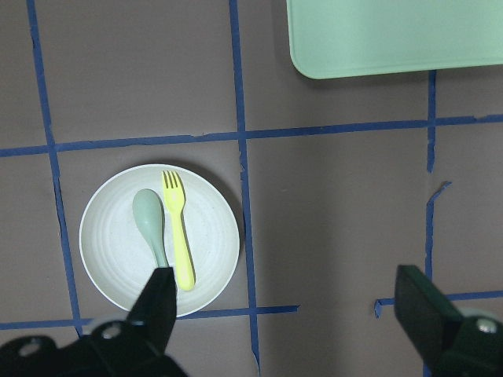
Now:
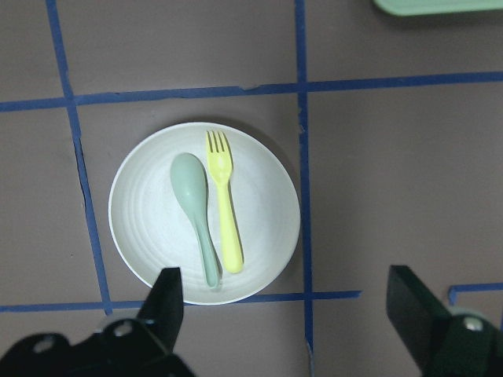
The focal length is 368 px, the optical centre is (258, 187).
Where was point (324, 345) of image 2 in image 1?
[270, 357]
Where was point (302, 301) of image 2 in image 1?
[247, 316]
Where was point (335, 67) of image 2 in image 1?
[266, 119]
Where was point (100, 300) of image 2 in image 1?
[71, 317]
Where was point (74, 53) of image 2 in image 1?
[56, 109]
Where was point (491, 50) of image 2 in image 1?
[387, 106]
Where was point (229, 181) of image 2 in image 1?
[181, 212]
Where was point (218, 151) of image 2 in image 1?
[172, 187]
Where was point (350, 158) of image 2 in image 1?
[282, 191]
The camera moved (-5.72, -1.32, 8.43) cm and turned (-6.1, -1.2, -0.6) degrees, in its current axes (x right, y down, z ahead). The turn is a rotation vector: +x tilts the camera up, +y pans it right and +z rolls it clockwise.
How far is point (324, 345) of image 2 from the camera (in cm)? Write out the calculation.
Same point in image 1: (270, 357)
Lens distortion: small
Corrected for the turn = (270, 357) rotated by (6.1, 1.2, 0.6) degrees = (276, 312)
Parallax in x = 276 − 324 = -48 px
Pixels from centre = 276 − 258 = 18 px
Depth = (focal length × move right − pixels from centre × move ahead) ÷ parallax = (368 × (-5.72) − 18 × 8.43) ÷ (-48) = (-2104.96 − 151.74) ÷ (-48) = -2256.7 ÷ (-48) = 47.0 cm
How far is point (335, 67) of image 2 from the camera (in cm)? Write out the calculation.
Same point in image 1: (266, 119)
Lens distortion: small
Corrected for the turn = (266, 119) rotated by (6.1, 1.2, 0.6) degrees = (275, 78)
Parallax in x = 275 − 335 = -60 px
Pixels from centre = 275 − 258 = 17 px
Depth = (focal length × move right − pixels from centre × move ahead) ÷ parallax = (368 × (-5.72) − 17 × 8.43) ÷ (-60) = (-2104.96 − 143.31) ÷ (-60) = -2248.27 ÷ (-60) = 37.5 cm
